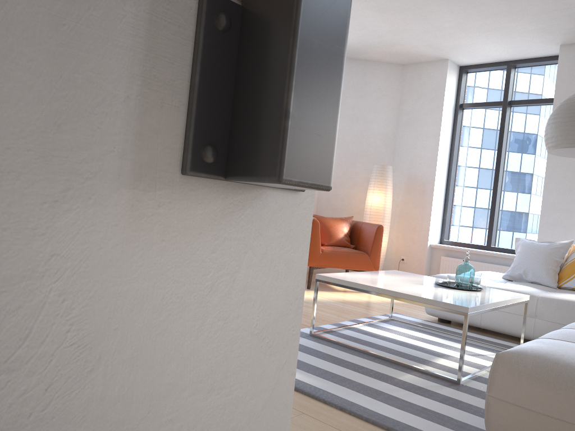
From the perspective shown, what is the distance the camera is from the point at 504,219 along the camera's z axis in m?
6.29

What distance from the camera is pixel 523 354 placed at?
1949 millimetres

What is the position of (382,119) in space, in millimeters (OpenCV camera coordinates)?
(1311, -1327, 6860)

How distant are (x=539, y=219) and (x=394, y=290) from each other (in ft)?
12.5

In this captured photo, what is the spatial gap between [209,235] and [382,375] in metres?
2.66

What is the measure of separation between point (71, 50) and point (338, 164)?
6.67 meters

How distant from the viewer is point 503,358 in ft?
6.44

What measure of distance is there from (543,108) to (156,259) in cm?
671

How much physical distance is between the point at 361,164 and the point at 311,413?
16.4 ft

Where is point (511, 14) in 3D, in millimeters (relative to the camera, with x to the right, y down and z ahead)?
(2202, -1975, 4899)

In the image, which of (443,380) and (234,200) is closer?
(234,200)

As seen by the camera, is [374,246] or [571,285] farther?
[374,246]

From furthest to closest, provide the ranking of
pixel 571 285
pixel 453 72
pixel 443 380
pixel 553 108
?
pixel 453 72 → pixel 553 108 → pixel 571 285 → pixel 443 380

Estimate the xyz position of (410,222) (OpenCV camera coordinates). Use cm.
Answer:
(164, 9, 666)

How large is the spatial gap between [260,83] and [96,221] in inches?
5.2

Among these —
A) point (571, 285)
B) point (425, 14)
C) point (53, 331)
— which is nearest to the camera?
point (53, 331)

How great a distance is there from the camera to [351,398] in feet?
7.81

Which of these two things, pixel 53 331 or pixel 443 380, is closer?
pixel 53 331

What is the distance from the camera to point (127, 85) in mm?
284

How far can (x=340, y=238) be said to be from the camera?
5.86 metres

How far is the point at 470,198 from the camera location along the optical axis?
6.60 metres

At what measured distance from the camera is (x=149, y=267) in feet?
1.01

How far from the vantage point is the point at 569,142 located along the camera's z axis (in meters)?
3.21
